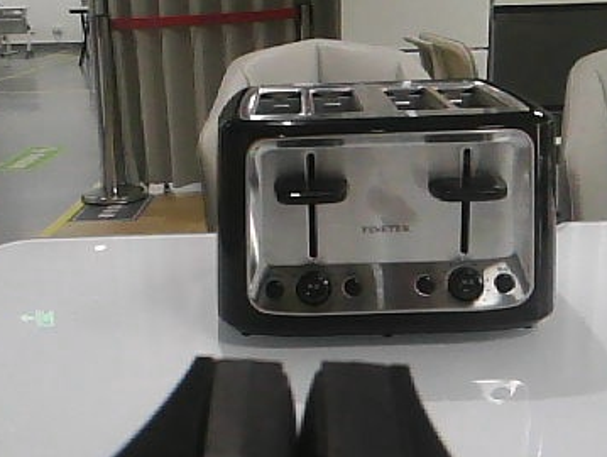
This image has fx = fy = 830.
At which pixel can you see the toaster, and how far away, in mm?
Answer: <384, 207>, 620mm
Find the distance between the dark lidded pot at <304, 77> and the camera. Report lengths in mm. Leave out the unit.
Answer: can't see any dark lidded pot
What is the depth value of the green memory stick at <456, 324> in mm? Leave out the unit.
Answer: not in view
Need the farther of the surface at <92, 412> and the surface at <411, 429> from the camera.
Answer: surface at <92, 412>
